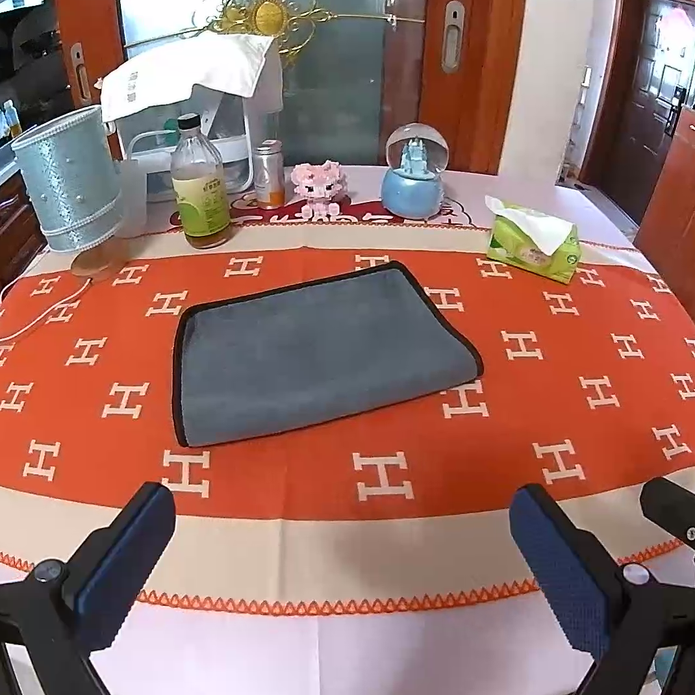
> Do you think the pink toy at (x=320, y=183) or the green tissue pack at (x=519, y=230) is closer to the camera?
Going with the green tissue pack.
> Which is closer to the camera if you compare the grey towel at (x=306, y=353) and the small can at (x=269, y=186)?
The grey towel is closer.
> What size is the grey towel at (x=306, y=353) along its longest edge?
29.8 cm end to end.
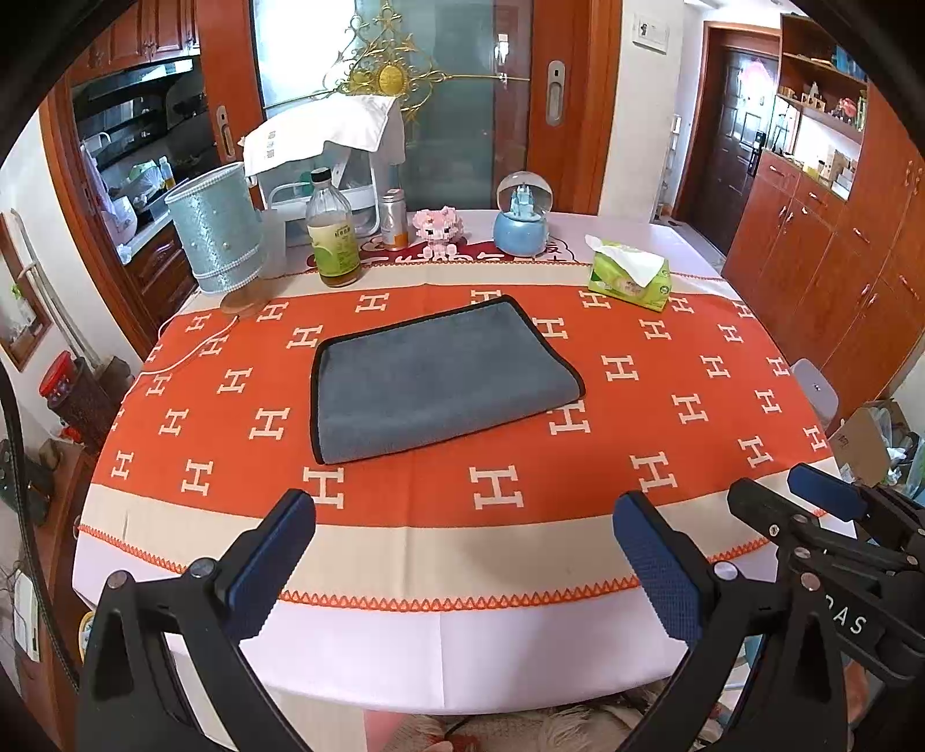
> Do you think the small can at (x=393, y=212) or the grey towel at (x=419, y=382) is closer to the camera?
Going with the grey towel.
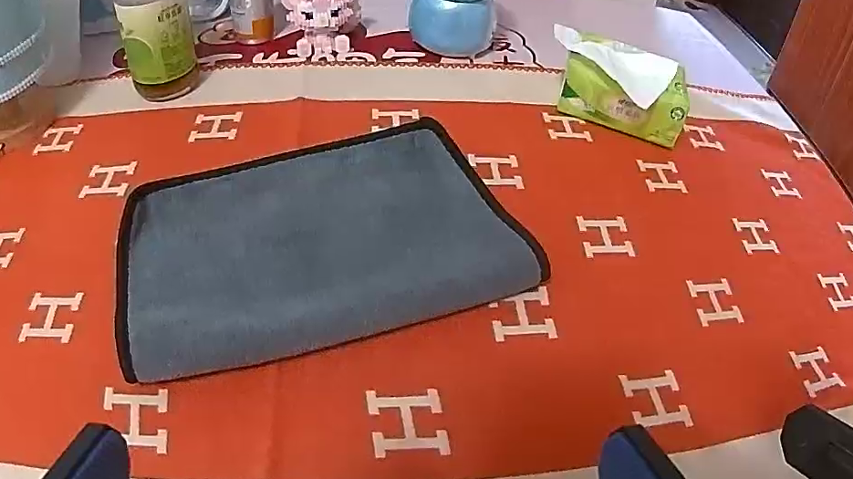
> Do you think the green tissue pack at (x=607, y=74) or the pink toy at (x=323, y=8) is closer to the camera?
Going with the green tissue pack.
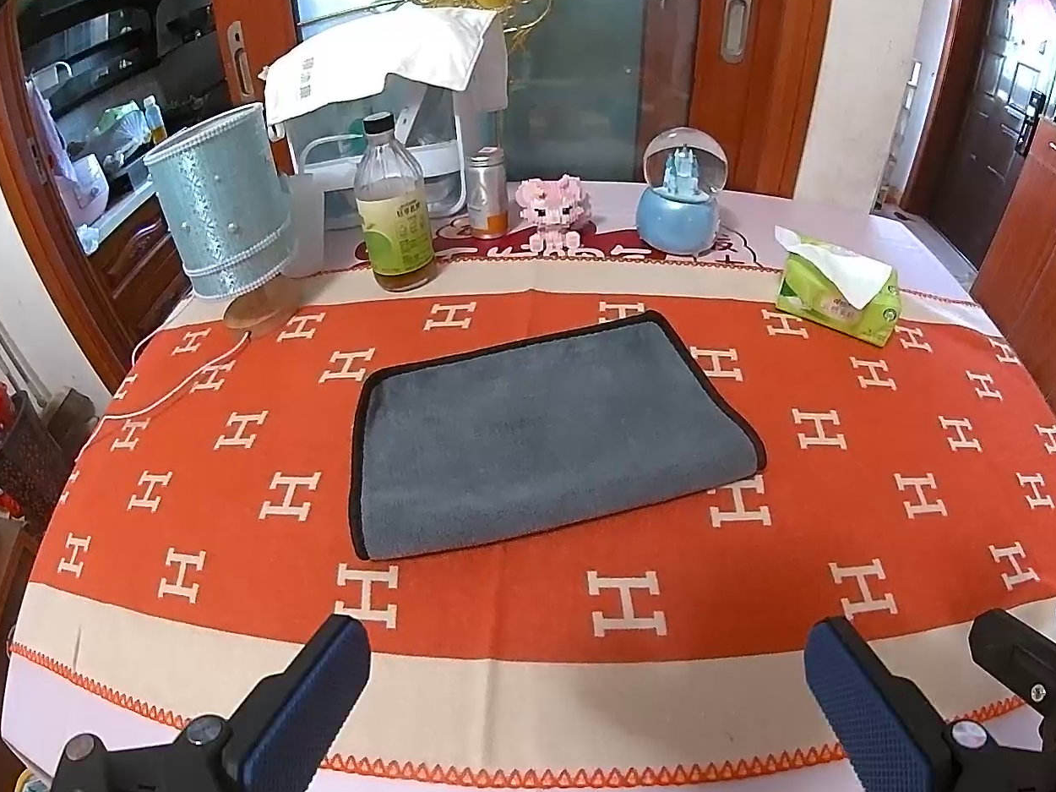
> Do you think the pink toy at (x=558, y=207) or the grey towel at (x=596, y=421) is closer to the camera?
Going with the grey towel.
